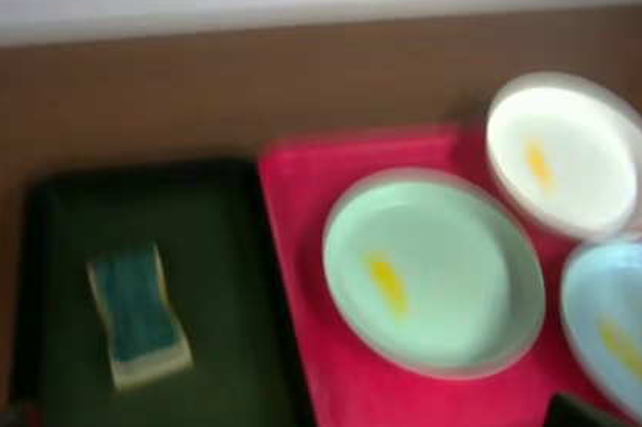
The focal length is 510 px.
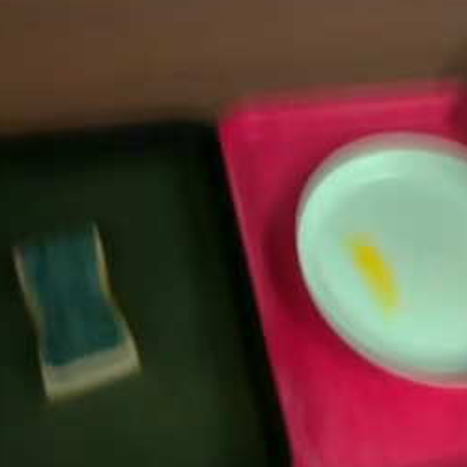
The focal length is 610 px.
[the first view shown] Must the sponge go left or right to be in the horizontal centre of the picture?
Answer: right
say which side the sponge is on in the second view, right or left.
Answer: left
